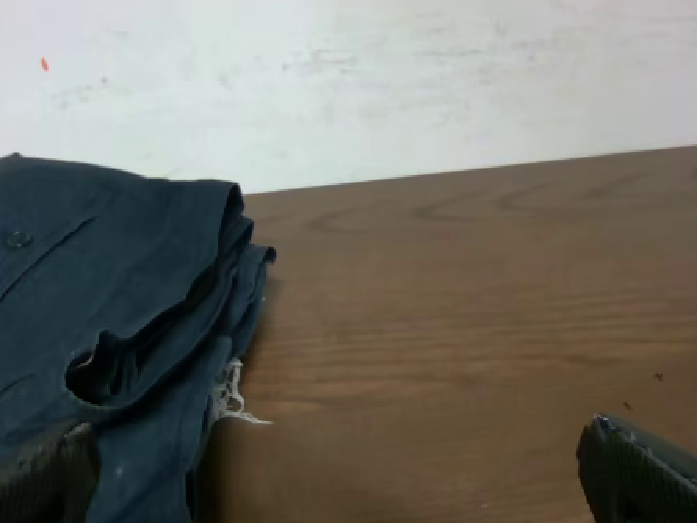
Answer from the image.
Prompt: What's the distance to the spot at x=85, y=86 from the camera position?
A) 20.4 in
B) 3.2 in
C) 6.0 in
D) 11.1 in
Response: A

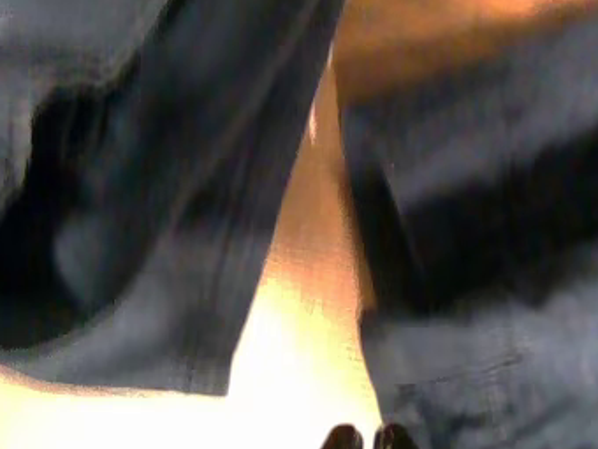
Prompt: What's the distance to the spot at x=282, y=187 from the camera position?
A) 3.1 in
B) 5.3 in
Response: B

